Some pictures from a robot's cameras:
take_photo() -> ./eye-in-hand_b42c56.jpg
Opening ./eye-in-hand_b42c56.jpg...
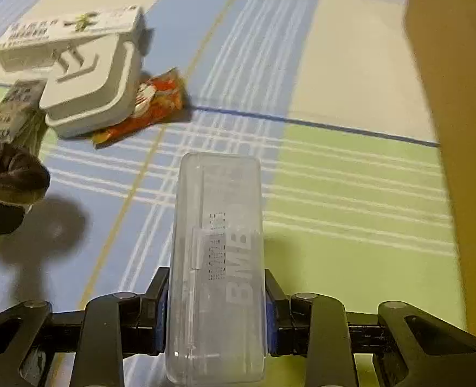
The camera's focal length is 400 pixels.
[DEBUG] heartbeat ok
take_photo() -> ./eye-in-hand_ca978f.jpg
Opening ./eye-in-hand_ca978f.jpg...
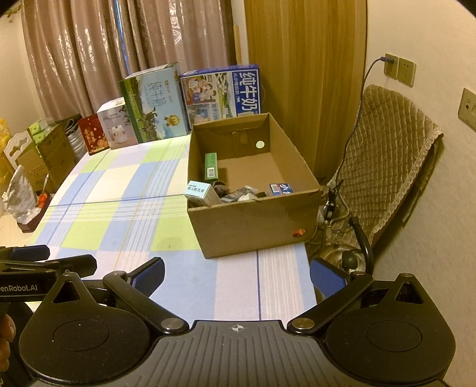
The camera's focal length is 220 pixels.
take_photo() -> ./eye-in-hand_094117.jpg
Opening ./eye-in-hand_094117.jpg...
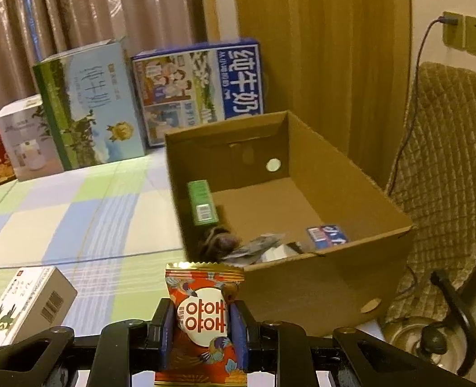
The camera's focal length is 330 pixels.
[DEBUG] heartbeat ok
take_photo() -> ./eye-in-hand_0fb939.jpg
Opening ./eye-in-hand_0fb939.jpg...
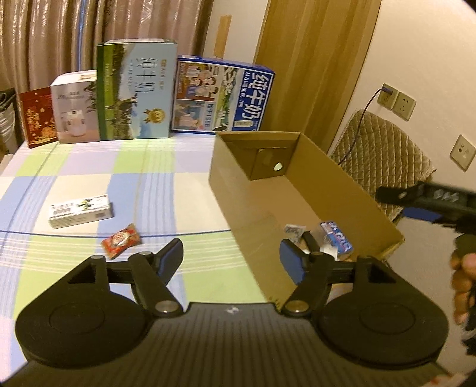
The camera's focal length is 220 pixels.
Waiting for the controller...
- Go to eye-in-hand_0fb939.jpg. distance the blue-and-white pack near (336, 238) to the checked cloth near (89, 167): 56.0 centimetres.
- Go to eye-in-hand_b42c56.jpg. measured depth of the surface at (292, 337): 9.6 centimetres.
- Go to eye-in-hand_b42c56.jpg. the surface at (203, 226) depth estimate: 12.2 centimetres.
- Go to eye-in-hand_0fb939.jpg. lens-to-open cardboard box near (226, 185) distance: 39.2 centimetres.
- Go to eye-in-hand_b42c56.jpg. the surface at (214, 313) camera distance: 10.8 centimetres.
